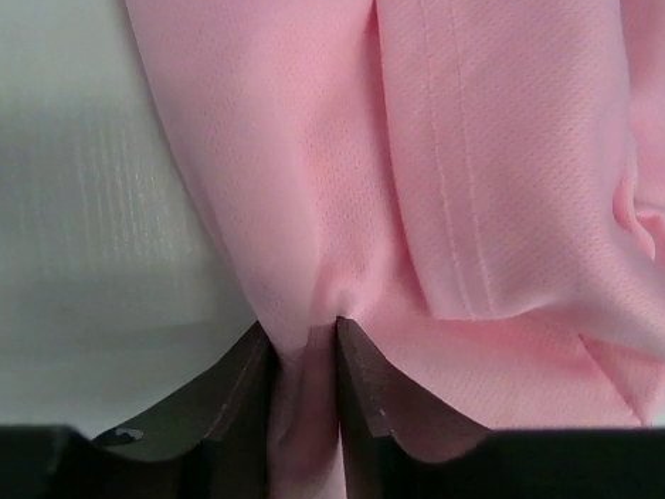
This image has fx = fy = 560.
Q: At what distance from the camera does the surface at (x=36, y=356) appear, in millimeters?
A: 130 mm
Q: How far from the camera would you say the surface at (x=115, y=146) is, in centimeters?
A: 13.2 cm
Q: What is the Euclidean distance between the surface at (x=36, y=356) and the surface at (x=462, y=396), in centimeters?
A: 10.9 cm
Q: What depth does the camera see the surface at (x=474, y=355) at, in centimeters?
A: 14.8 cm
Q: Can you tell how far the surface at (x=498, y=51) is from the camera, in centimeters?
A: 13.0 cm
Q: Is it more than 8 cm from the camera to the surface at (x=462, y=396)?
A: yes
